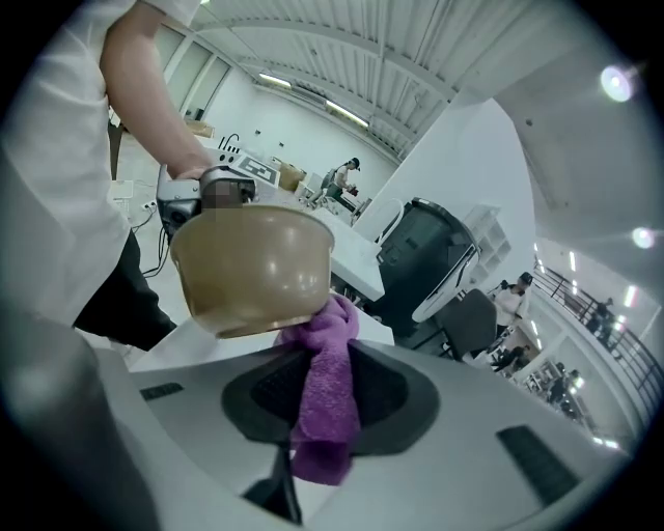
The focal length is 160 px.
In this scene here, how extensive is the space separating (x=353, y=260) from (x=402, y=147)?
426.1cm

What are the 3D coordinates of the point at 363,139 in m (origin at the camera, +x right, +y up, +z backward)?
(0.871, 3.344, -3.570)

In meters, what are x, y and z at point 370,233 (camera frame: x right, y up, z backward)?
(0.358, 0.259, -1.387)

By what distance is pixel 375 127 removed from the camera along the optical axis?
316.4 centimetres

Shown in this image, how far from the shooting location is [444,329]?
100.3cm

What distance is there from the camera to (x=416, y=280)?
1.001 metres

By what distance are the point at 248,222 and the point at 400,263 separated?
1.075m

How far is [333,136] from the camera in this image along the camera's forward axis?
362.1 centimetres

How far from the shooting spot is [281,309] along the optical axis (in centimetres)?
7.8

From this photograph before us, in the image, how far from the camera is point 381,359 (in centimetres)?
7.3

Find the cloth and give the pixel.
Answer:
[324,414]

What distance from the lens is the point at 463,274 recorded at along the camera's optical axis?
1.005 metres

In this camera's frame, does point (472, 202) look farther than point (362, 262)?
Yes

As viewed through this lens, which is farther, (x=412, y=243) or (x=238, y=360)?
(x=412, y=243)

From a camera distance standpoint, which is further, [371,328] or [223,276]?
[371,328]

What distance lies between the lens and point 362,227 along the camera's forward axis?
1387 mm

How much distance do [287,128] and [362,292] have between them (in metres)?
5.089

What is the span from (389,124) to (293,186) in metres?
2.996
